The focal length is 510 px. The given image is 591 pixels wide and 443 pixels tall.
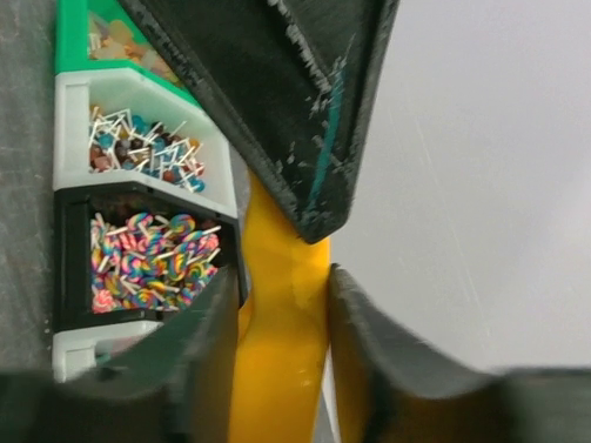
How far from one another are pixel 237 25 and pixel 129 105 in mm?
440

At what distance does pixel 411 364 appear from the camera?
0.257 feet

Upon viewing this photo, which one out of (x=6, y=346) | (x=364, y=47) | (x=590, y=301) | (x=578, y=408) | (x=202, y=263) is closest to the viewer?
(x=578, y=408)

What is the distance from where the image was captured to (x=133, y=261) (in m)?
0.475

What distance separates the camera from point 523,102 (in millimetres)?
664

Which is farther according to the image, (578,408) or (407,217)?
(407,217)

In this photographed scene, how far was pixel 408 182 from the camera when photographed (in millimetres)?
728

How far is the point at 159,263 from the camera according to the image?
48.2 cm

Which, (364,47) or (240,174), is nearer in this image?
(364,47)

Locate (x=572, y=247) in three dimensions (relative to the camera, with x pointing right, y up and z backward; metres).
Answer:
(0.334, -0.031, -0.614)

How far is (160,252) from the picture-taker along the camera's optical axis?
0.483m

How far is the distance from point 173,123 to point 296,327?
45.2 cm

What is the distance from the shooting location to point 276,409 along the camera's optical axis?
13.5 centimetres

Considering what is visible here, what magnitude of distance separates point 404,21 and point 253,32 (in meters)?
0.736

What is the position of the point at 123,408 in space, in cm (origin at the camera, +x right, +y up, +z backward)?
(-1.3, -1.5, -3.9)

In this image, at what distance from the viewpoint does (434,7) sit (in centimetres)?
74.5

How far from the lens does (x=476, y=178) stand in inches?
26.83

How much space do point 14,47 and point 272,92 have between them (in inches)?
18.25

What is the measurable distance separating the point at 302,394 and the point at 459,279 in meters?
0.580

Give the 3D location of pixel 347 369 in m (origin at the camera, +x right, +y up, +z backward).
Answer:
(0.008, -0.022, -0.076)

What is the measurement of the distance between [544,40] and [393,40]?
8.32 inches

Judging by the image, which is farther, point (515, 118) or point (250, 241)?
point (515, 118)

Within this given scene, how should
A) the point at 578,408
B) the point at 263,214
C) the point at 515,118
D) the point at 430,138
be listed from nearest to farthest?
the point at 578,408 → the point at 263,214 → the point at 515,118 → the point at 430,138
